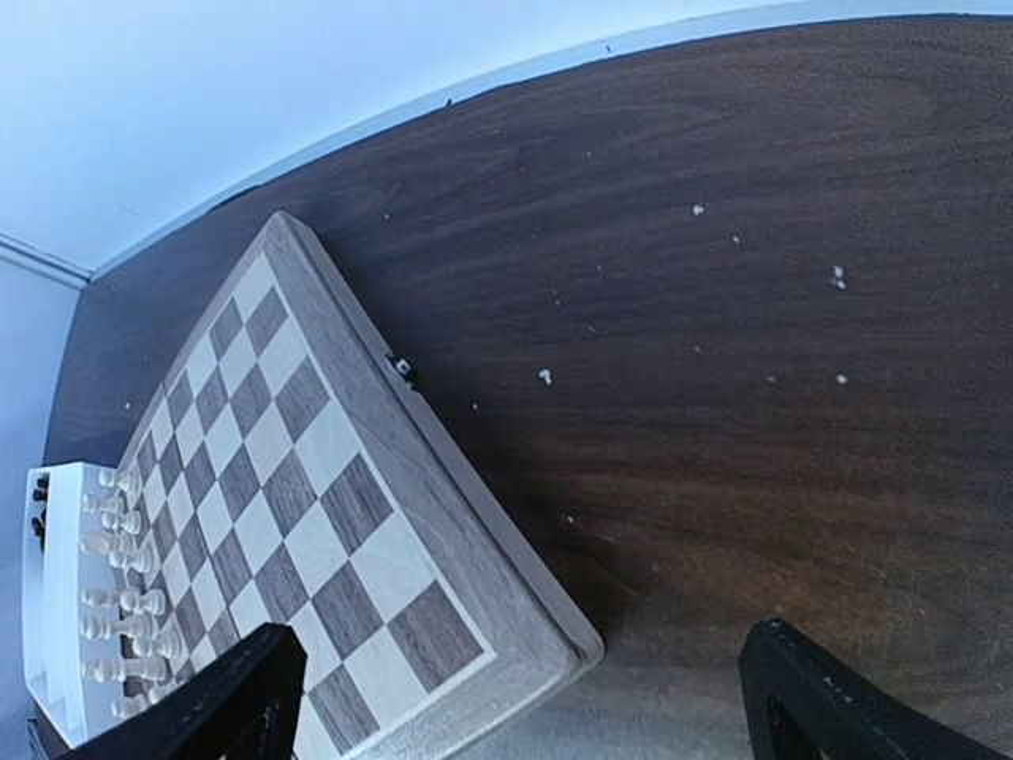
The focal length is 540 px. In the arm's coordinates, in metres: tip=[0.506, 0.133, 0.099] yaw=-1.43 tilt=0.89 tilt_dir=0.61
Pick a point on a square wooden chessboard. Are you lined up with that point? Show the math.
Square wooden chessboard: pixel (311, 499)
Spot straight below the gripper: (646, 619)
Offset right in the picture ≈ -0.131 m
Offset up in the picture ≈ 0.046 m
Picture right, in the arm's axes = (cos(yaw), sin(yaw)) = (cos(-1.43), sin(-1.43)) = (0.140, -0.990)
Picture up, in the arm's axes = (-sin(yaw), cos(yaw)) = (0.990, 0.140)
Move = offset right × picture right + offset up × picture up = -0.131 × (0.140, -0.990) + 0.046 × (0.990, 0.140) = (0.027, 0.136) m
Target = tip + move = (0.506, 0.133) + (0.027, 0.136) = (0.533, 0.269) m
Distance to move = √(0.027² + 0.136²) = 0.139 m
Lined up (within 0.02 m)? 0.139 ≥ 0.02, so no
